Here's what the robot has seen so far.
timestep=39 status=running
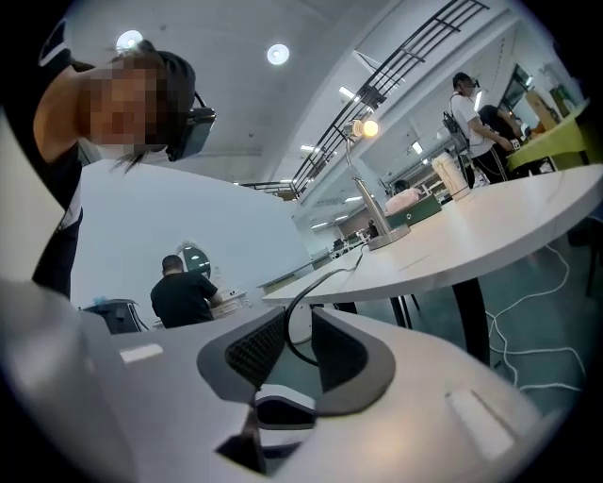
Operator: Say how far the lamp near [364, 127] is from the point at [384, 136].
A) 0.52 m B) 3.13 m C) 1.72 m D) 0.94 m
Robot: B)
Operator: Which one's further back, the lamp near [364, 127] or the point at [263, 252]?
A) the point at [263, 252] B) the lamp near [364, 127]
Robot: A)
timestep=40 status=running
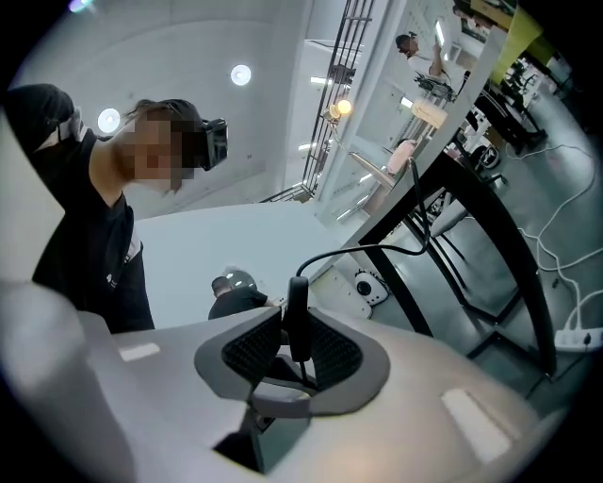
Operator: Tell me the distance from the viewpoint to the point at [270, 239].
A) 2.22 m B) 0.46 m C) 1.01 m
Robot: A)
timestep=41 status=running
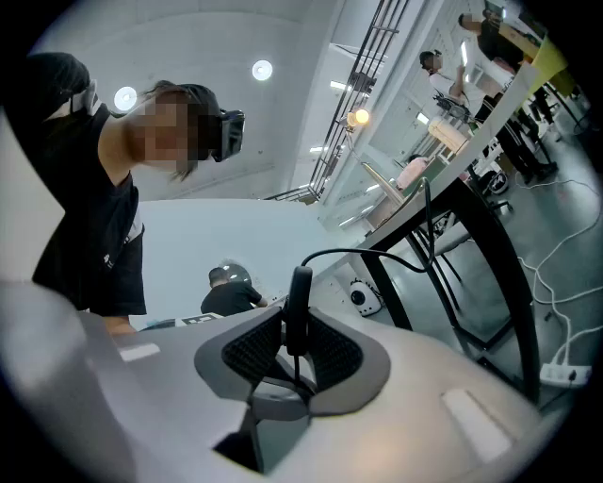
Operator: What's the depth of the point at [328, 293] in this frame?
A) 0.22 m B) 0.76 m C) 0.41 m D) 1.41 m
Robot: D)
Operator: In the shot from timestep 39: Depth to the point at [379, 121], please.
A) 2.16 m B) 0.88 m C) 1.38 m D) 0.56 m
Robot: A)
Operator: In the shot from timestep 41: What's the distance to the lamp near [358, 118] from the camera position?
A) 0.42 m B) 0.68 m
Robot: A)
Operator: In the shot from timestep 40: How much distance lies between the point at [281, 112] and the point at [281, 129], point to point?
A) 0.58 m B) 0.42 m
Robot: A)
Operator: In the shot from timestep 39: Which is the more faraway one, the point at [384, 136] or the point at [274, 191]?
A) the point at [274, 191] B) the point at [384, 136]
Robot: A)
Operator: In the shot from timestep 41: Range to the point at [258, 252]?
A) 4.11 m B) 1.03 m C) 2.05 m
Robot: C)
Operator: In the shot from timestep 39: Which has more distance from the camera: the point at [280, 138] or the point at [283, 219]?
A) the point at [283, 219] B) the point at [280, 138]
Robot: B)
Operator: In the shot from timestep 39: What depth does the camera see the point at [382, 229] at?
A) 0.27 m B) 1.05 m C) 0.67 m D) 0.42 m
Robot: D)
